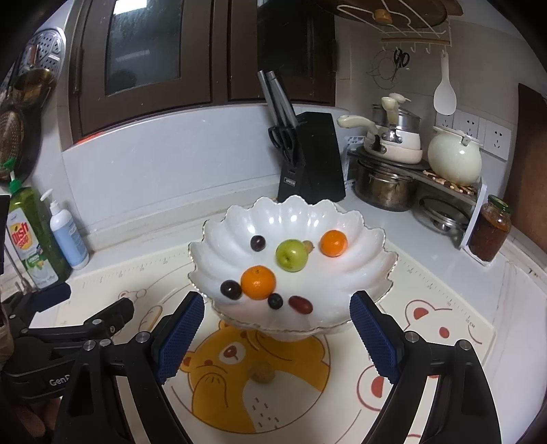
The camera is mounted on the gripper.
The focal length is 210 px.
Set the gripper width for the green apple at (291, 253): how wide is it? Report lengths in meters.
0.047 m
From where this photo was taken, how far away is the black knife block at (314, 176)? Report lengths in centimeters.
45.6 cm
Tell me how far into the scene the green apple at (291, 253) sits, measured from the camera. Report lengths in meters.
0.298 m
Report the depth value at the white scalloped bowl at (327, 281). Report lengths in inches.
12.0 in
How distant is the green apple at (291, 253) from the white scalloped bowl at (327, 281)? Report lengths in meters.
0.071 m
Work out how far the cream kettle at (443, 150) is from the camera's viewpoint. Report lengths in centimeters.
35.2 cm
